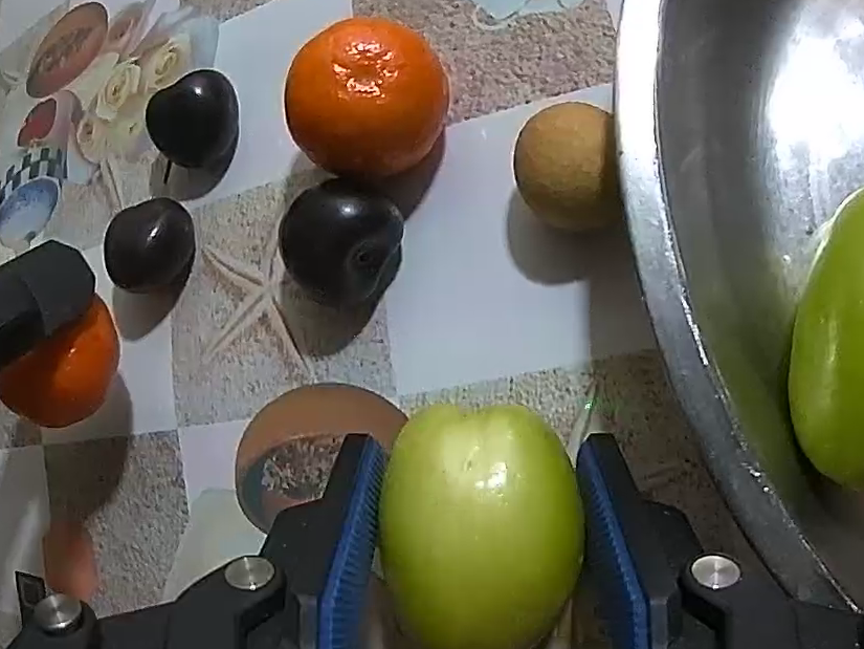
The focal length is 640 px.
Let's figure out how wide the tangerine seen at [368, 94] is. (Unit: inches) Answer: 1.4 inches
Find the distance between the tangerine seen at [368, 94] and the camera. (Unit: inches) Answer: 5.0 inches
